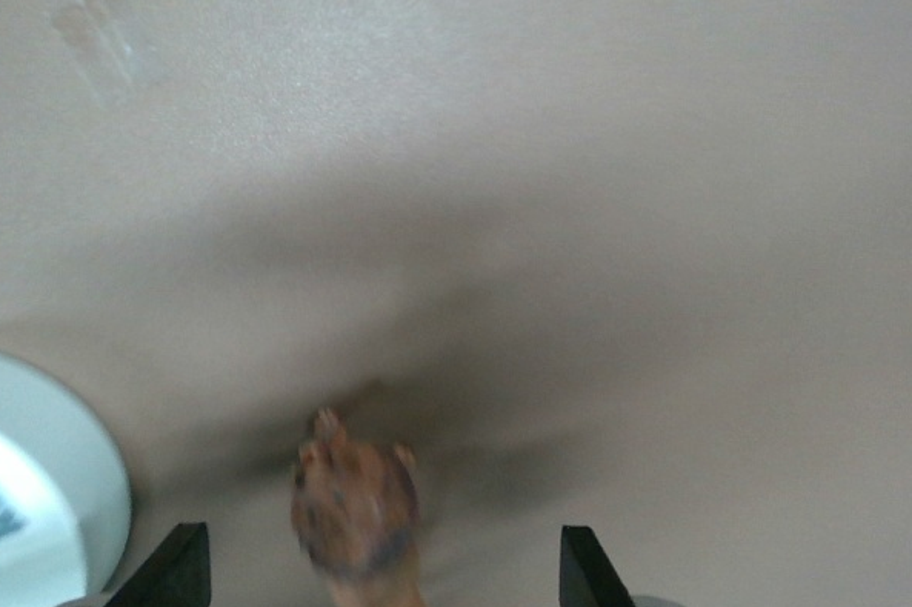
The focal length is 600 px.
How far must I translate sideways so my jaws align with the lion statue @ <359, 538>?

left by 0.7 centimeters

